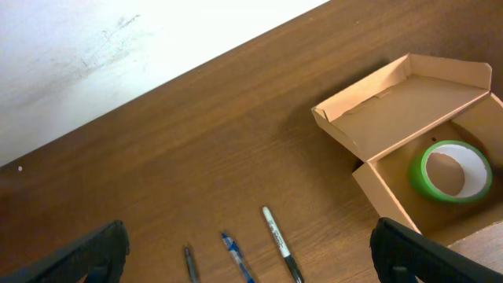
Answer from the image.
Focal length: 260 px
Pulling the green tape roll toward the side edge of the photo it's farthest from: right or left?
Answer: left
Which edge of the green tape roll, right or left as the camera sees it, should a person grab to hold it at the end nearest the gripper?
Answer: left
